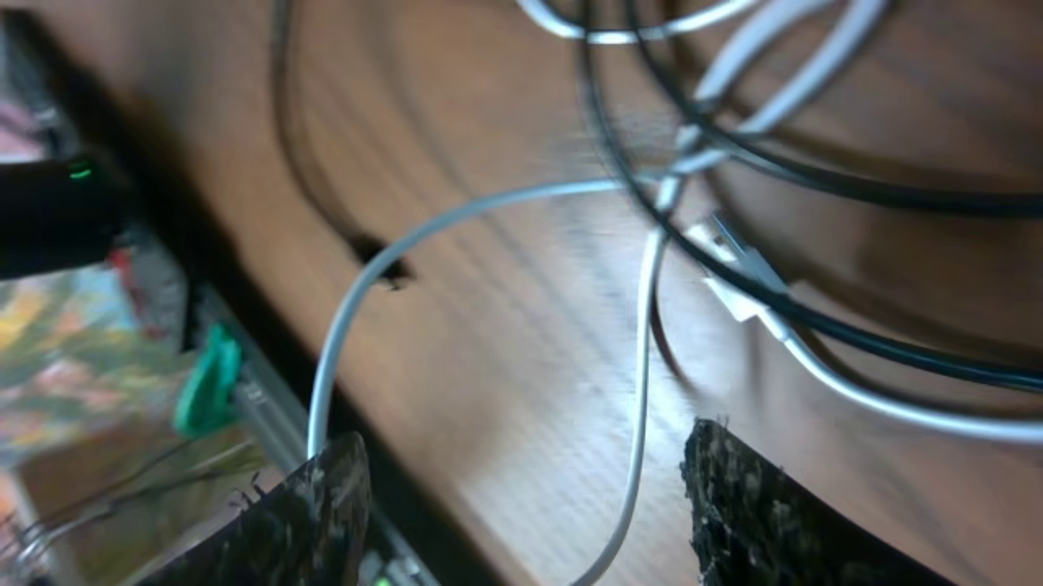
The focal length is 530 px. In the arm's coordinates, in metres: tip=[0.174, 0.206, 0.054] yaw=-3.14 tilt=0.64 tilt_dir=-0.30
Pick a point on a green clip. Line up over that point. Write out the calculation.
Green clip: at (207, 383)
Going straight down, the gripper lands at: (660, 366)
Offset right in the picture ≈ -0.236 m
Offset up in the picture ≈ -0.061 m
Picture right, in the arm's axes = (cos(yaw), sin(yaw)) = (cos(-3.14), sin(-3.14)) = (-1.000, -0.002)
Picture up, in the arm's axes = (-sin(yaw), cos(yaw)) = (0.002, -1.000)
Move = offset right * picture right + offset up * picture up = -0.236 * (-1.000, -0.002) + (-0.061) * (0.002, -1.000) = (0.236, 0.061) m
Target = tip + move = (0.174, 0.206) + (0.236, 0.061) = (0.410, 0.267) m
Length of the move = sqrt(0.236^2 + 0.061^2) = 0.244 m
Lined up already (within 0.02 m)? 0.244 >= 0.02, so no
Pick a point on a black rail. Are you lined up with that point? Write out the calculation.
Black rail: at (245, 367)
Going straight down, the gripper lands at: (660, 366)
Offset right in the picture ≈ -0.214 m
Offset up in the picture ≈ -0.050 m
Picture right, in the arm's axes = (cos(yaw), sin(yaw)) = (cos(-3.14), sin(-3.14)) = (-1.000, -0.002)
Picture up, in the arm's axes = (-sin(yaw), cos(yaw)) = (0.002, -1.000)
Move = offset right * picture right + offset up * picture up = -0.214 * (-1.000, -0.002) + (-0.050) * (0.002, -1.000) = (0.214, 0.050) m
Target = tip + move = (0.174, 0.206) + (0.214, 0.050) = (0.388, 0.256) m
Length of the move = sqrt(0.214^2 + 0.050^2) = 0.220 m
Lined up (within 0.02 m)? 0.220 >= 0.02, so no
